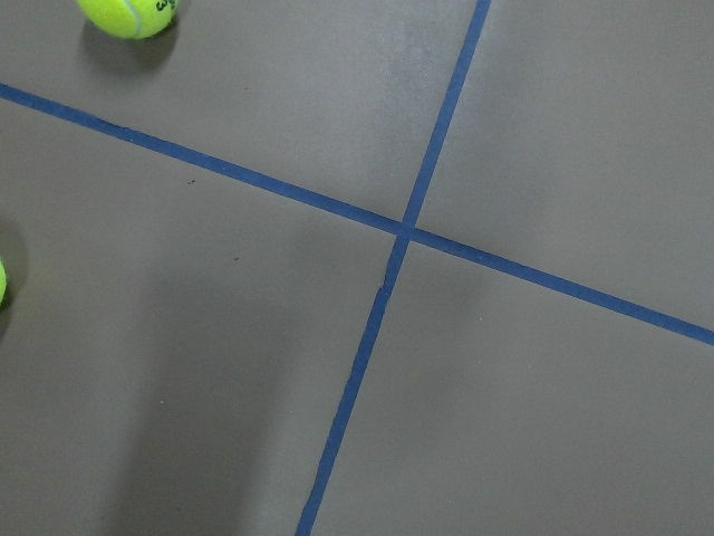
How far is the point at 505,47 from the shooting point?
395mm

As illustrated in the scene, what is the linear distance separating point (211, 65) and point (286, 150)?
84mm

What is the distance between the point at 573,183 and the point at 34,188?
0.395 metres

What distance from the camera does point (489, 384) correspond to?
372 millimetres

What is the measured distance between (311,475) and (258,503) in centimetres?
4.1

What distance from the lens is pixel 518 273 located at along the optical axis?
14.97 inches

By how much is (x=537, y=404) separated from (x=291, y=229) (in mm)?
218

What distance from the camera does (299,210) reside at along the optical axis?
1.235ft

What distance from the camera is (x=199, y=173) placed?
375mm

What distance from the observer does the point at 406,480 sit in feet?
1.192

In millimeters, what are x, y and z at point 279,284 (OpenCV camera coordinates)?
(-57, 13, 371)

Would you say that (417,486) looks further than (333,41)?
No

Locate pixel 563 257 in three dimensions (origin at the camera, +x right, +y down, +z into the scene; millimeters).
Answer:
(153, -7, 383)

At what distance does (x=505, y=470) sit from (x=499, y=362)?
76mm

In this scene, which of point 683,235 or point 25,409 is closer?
point 25,409

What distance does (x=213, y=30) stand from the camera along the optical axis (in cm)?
38.4

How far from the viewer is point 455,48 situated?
393 mm

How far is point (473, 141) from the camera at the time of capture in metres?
0.387

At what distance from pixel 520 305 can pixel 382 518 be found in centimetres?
18.0

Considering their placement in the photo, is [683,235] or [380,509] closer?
[380,509]

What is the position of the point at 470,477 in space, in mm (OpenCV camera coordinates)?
(79, 150, 366)
